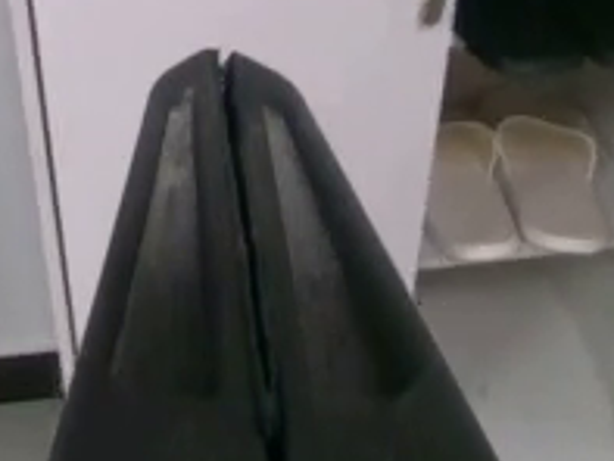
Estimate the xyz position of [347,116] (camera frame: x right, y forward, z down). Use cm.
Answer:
(2.2, 61.0, -6.8)

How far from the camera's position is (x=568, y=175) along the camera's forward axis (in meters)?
0.858

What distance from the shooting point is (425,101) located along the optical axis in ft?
2.023

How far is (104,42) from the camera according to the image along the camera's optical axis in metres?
0.539

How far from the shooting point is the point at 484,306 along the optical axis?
1028 millimetres

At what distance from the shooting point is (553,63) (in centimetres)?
62.9

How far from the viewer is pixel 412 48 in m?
0.590

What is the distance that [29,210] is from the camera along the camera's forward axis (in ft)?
3.041

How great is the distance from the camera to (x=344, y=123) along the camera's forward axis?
61.2cm

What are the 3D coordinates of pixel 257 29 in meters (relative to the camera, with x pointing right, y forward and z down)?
(-0.029, 0.556, -0.111)

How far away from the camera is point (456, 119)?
2.953ft
